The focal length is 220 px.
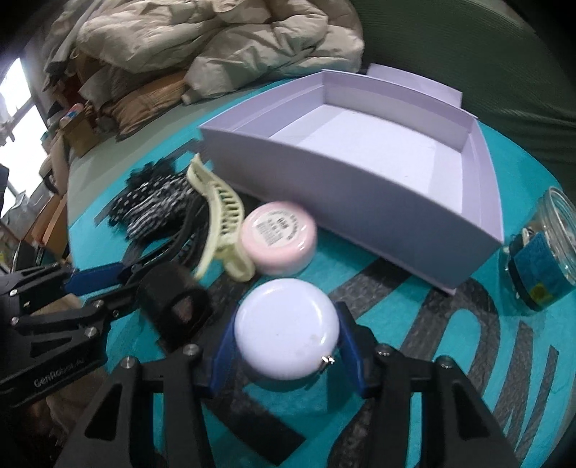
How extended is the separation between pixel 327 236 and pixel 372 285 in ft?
0.155

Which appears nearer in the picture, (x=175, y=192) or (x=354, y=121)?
(x=175, y=192)

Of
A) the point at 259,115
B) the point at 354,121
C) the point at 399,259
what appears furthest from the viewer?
the point at 354,121

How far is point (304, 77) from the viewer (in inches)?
8.64

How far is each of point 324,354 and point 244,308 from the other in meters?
0.042

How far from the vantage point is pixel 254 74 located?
0.365 meters

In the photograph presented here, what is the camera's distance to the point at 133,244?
0.173m

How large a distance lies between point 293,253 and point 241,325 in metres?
0.052

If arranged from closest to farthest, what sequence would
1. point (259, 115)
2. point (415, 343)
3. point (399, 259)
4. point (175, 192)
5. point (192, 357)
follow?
point (192, 357), point (415, 343), point (399, 259), point (175, 192), point (259, 115)

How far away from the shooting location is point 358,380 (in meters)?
0.065

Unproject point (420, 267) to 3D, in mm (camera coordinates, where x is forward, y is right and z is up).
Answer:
(123, 87, -12)

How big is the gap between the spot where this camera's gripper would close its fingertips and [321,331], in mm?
41

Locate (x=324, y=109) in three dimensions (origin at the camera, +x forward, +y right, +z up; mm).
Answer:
(268, 55, 201)

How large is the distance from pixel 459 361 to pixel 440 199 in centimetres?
13.7

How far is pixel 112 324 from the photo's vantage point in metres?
0.130

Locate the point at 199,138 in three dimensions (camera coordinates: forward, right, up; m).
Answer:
(0.263, -0.121, 0.155)

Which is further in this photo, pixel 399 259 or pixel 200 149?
pixel 200 149

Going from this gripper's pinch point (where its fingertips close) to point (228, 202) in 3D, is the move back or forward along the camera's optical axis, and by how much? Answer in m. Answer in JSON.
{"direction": "forward", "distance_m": 0.025}

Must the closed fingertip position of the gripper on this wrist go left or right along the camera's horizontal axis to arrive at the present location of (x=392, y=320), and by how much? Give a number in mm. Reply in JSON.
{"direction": "right", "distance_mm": 64}

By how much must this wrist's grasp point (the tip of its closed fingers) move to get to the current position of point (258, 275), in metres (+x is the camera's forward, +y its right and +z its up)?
(0.016, -0.019, 0.019)

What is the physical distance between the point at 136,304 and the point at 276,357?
97 mm

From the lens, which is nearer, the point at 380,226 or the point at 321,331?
the point at 321,331

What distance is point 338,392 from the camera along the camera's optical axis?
0.101 meters

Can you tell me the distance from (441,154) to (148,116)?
57.2cm

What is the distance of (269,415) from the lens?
97mm

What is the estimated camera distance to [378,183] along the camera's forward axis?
103 mm

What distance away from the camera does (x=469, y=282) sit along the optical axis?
122 mm
